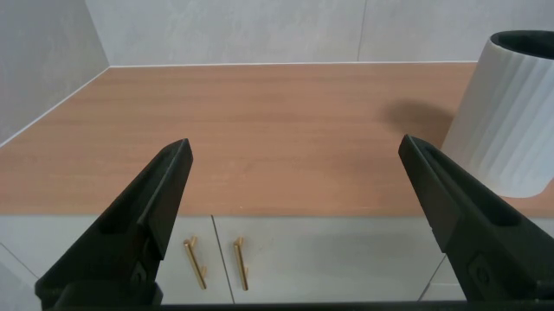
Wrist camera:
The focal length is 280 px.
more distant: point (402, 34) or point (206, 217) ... Point (402, 34).
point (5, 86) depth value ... 21.8 in.
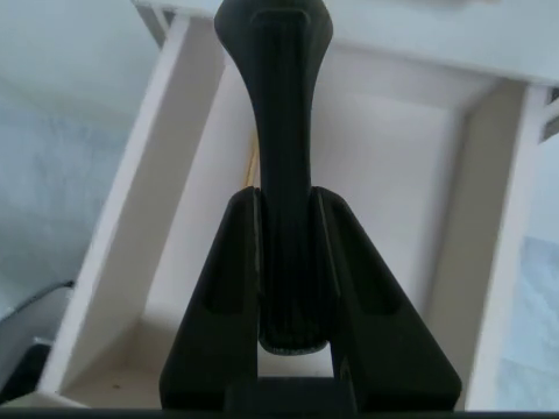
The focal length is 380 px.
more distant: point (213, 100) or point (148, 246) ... Point (213, 100).
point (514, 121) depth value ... 14.5 in.
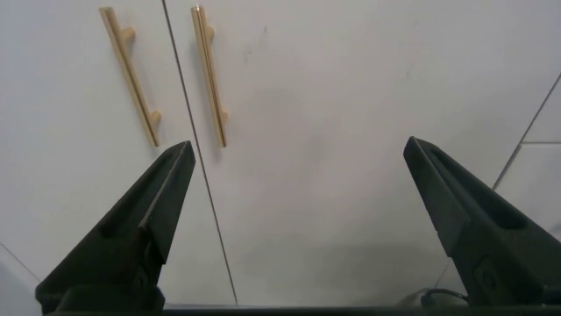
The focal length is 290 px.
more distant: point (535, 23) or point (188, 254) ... Point (188, 254).
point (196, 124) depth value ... 12.7 in.
